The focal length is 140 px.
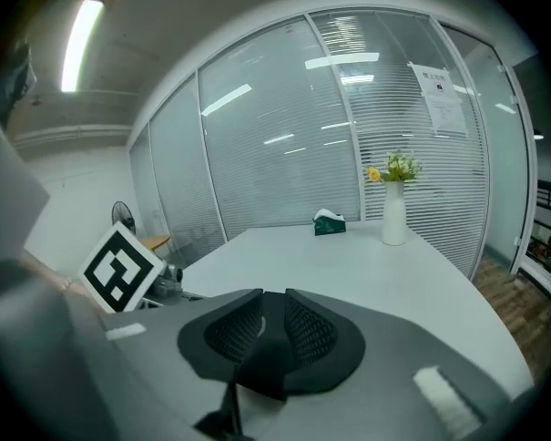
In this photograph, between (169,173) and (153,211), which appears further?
(153,211)

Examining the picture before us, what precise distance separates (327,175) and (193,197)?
1.176 m

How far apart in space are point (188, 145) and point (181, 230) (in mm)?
956

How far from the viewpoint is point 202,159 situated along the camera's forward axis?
3.400ft

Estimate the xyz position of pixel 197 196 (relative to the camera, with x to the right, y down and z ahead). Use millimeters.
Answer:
(-731, -228, 1174)

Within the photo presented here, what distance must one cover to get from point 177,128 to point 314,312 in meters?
1.725

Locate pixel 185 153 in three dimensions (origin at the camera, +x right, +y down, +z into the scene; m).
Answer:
(-0.855, -0.640, 1.096)

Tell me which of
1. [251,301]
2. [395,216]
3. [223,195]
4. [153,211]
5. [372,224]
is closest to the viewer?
[251,301]

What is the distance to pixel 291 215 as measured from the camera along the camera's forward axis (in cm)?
89.7

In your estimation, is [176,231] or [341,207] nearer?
[341,207]

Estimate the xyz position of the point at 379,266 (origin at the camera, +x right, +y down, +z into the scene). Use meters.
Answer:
(0.296, 0.130, 0.326)

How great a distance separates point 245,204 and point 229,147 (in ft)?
1.459

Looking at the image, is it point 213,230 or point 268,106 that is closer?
point 268,106

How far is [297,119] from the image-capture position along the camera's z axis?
0.708 metres

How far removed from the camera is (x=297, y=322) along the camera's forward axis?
0.084m

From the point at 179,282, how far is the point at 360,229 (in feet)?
2.366

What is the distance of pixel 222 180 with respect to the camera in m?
1.020

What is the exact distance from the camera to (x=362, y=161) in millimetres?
647

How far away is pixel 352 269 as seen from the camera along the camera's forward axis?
35.3cm

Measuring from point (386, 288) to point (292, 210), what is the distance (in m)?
0.691

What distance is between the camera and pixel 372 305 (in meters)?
0.218

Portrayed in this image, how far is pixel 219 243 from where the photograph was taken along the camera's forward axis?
4.047 ft

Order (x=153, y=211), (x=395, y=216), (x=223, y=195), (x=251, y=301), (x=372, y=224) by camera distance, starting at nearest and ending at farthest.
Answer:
(x=251, y=301) < (x=395, y=216) < (x=372, y=224) < (x=223, y=195) < (x=153, y=211)
